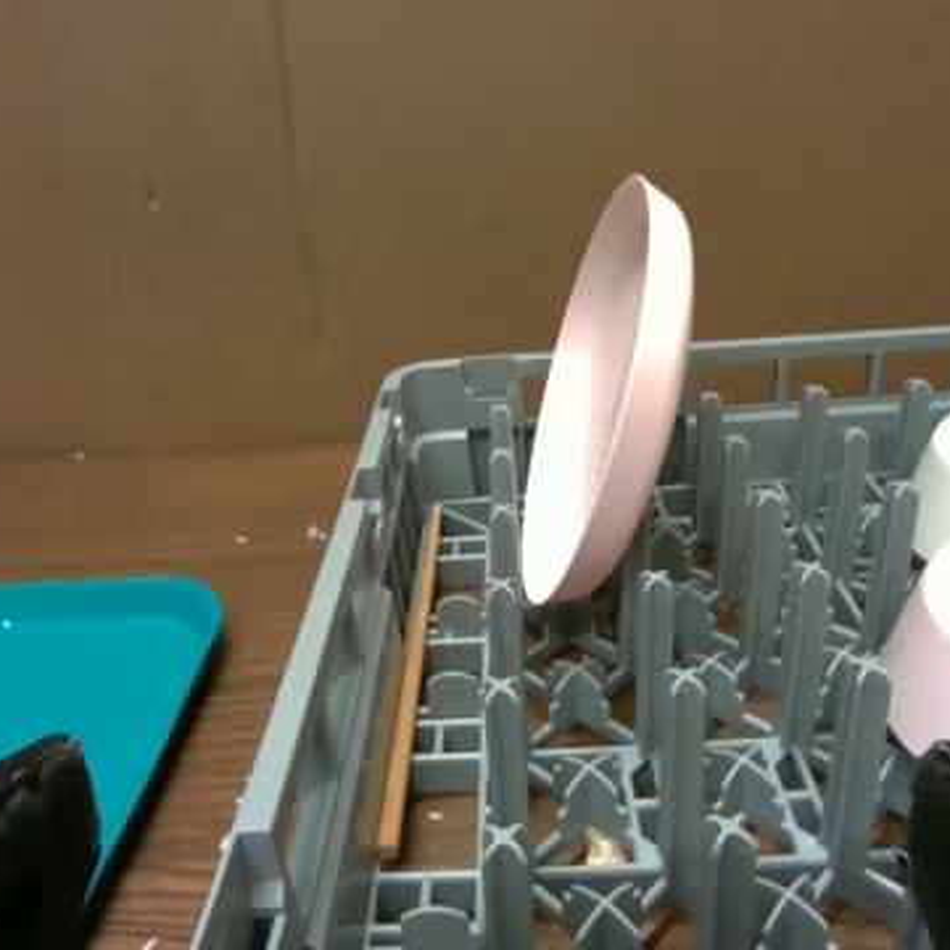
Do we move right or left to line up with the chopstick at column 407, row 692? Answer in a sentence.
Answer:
In this image, the chopstick at column 407, row 692 sits on the gripper's left.
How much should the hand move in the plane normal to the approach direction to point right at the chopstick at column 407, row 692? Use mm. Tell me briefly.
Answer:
Shift 39 millimetres left and 157 millimetres down.
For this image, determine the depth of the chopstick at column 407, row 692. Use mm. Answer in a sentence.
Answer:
The range from the camera to the chopstick at column 407, row 692 is 351 millimetres.
